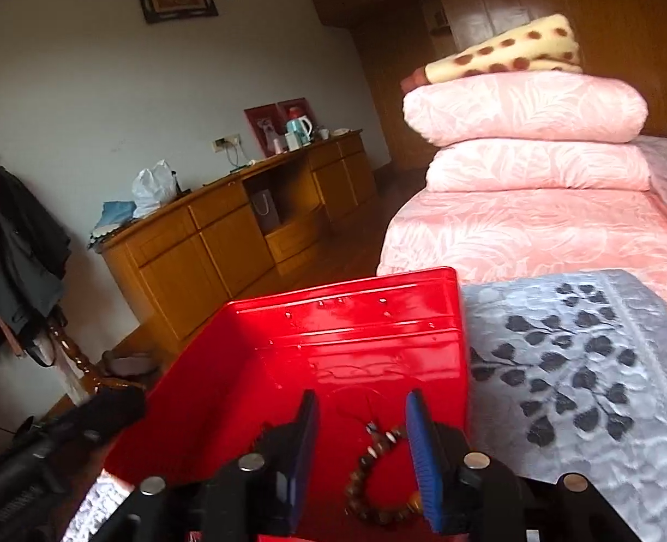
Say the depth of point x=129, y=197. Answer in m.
1.714 m
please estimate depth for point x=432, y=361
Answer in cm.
27.3 cm
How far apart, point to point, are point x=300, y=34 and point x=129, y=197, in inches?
96.5 in
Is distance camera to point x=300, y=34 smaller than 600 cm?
yes
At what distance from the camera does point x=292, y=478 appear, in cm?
7.1 cm
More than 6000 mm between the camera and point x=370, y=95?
no
